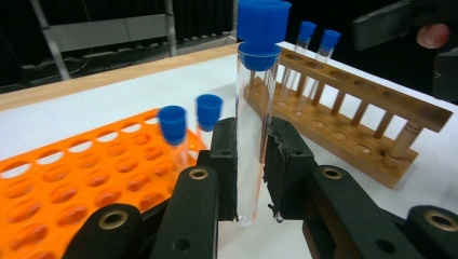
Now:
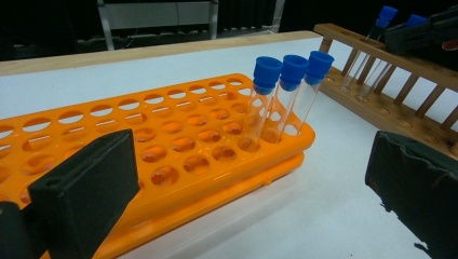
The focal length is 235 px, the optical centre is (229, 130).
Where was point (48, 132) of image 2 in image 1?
out of view
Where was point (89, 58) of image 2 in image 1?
[6, 100]
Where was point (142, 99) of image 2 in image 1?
[34, 160]
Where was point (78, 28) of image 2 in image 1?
[24, 53]
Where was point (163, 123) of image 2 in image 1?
[54, 189]
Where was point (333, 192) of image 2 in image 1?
[264, 230]
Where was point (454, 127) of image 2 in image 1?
[386, 134]
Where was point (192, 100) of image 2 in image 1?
[97, 152]
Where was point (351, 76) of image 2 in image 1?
[288, 88]
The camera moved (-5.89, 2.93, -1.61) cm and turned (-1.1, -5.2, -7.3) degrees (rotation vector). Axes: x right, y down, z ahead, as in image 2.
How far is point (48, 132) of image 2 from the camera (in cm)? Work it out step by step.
In image 1: out of view, so can't triangulate
Estimated depth ~ 17.2 cm
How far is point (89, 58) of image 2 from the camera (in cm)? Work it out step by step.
In image 1: (6, 100)
Lens distortion: small
Corrected for the turn = (6, 100) rotated by (1.1, 5.2, 7.3) degrees = (48, 73)
Parallax in x = 48 - 89 = -41 px
Pixels from centre = 48 - 229 = -181 px
Depth = (focal length * move right - pixels from centre * move ahead) / parallax = (235 * (-5.89) - (-181) * (-1.61)) / (-41) = (-1384.15 - 291.41) / (-41) = -1675.56 / (-41) = 40.9 cm
